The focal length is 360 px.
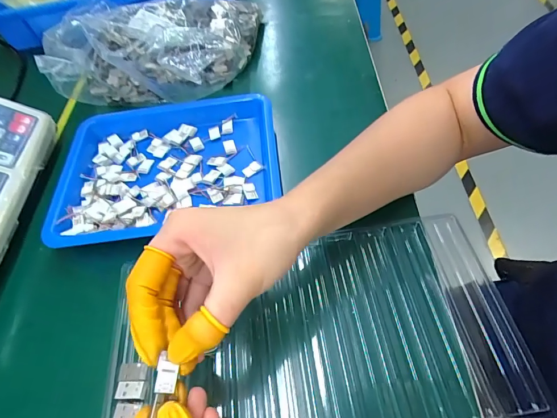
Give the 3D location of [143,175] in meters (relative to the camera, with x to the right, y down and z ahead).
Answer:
(-0.141, -0.035, 0.379)

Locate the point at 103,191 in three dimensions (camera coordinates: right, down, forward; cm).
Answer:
(-17.5, -1.8, 36.2)

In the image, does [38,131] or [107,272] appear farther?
[38,131]

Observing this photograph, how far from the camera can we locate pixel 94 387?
294 mm

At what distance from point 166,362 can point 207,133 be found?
27.2 centimetres

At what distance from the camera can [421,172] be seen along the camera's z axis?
315 millimetres

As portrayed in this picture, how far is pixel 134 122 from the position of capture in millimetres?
416

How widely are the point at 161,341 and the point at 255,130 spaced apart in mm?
259

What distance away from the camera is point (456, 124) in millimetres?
327

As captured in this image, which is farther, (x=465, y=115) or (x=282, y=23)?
(x=282, y=23)

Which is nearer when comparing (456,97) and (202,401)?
(202,401)

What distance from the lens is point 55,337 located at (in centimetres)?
31.8

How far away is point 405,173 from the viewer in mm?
301

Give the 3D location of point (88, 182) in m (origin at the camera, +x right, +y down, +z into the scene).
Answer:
(-0.196, -0.028, 0.375)

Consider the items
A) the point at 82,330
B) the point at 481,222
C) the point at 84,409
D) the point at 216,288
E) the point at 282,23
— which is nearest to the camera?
the point at 216,288

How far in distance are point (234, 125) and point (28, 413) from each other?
31.9cm

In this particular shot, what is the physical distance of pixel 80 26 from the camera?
0.335 meters

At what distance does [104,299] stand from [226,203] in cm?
13.9

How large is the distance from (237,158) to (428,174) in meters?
0.185

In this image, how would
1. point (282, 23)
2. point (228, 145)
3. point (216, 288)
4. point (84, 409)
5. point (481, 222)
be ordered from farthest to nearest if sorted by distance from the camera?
point (481, 222) → point (282, 23) → point (228, 145) → point (84, 409) → point (216, 288)

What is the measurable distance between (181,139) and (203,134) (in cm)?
2.5

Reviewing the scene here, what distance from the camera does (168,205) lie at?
34.9 centimetres

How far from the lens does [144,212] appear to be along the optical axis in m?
0.342
